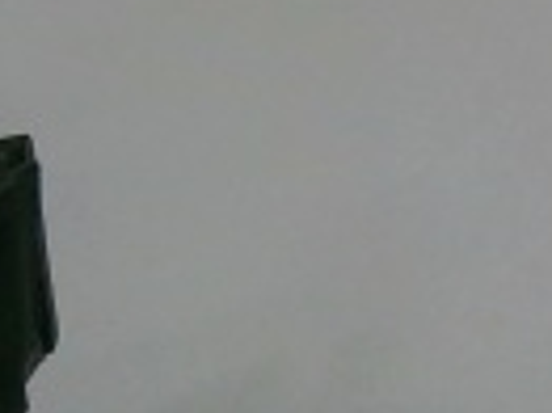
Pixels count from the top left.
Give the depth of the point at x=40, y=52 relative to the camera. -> Depth: 0.278 m.
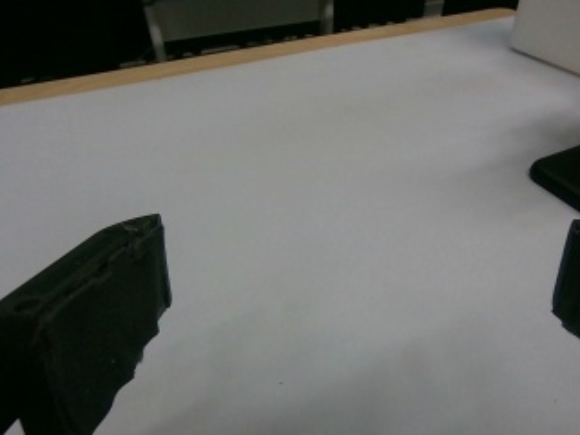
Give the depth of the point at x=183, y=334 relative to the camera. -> Depth: 0.179 m.
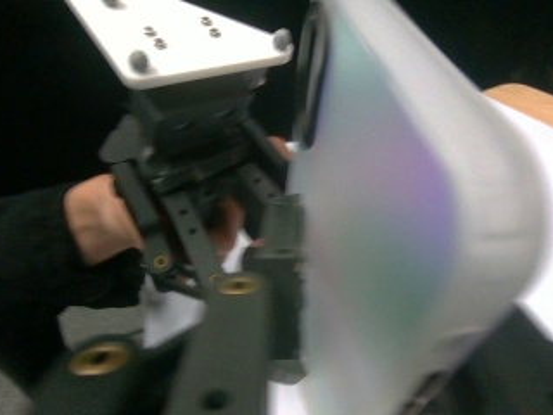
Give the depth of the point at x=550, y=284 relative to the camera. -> Depth: 0.278 m.
